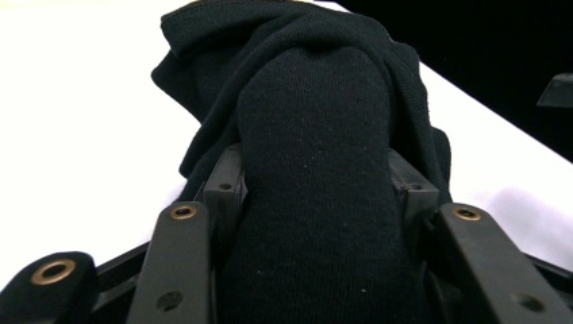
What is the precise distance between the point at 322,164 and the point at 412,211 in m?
0.025

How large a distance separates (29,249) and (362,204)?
0.179 metres

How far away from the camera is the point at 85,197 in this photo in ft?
0.589

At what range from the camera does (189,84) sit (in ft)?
0.439

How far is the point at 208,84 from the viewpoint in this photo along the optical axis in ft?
0.395

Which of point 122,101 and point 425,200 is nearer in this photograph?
point 425,200

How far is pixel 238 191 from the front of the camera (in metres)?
0.075

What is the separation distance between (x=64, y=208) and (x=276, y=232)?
16.5 centimetres

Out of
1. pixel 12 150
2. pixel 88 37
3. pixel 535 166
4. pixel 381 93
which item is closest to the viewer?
pixel 381 93

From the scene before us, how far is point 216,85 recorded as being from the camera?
0.386ft

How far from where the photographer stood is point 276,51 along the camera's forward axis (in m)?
0.090

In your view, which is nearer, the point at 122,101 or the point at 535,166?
the point at 122,101

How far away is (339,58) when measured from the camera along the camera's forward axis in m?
0.087

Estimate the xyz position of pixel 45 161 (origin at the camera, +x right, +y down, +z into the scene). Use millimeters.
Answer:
(-155, -1, 187)

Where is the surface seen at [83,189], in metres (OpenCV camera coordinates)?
(-0.128, 0.017, 0.182)

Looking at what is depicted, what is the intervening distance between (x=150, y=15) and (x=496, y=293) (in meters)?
0.402

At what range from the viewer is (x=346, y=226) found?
0.067 meters

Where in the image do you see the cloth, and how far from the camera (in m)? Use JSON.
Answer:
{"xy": [318, 127], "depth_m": 0.077}
